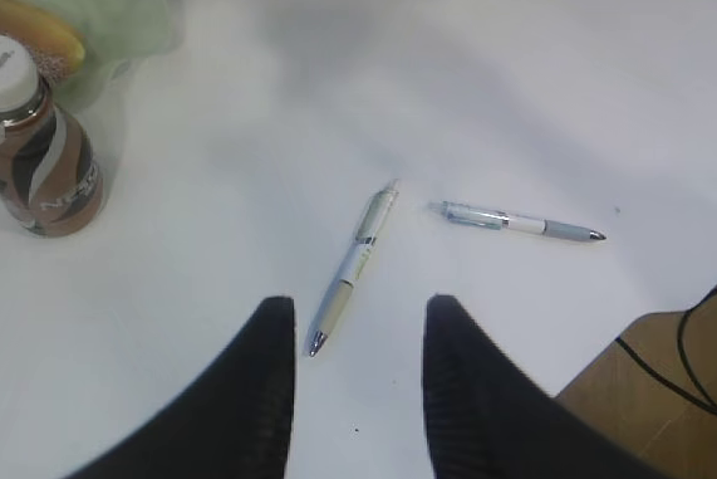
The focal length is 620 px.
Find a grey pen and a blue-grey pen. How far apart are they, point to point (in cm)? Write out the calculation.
Grey pen: pixel (369, 229), depth ≈ 45.4 cm
Blue-grey pen: pixel (458, 214), depth ≈ 48.3 cm
Difference in the image plane ≈ 7.1 cm
Depth difference = 48.3 - 45.4 = 2.9 cm
Distance = sqrt(difference in the image plane^2 + depth difference^2) = sqrt(7.1^2 + 2.9^2) = 7.7 cm
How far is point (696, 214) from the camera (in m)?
0.541
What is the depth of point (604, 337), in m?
0.475
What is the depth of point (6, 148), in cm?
30.8
